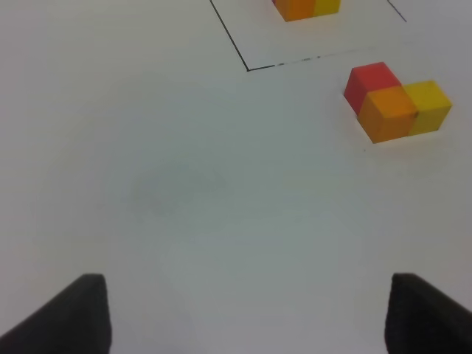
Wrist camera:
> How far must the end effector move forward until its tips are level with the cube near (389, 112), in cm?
33.3
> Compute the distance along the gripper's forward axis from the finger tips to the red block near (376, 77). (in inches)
14.9
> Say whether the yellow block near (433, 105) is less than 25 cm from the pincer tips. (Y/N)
N
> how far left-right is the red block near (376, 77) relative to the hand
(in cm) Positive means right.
14.4
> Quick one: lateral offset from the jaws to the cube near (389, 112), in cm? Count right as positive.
14.6
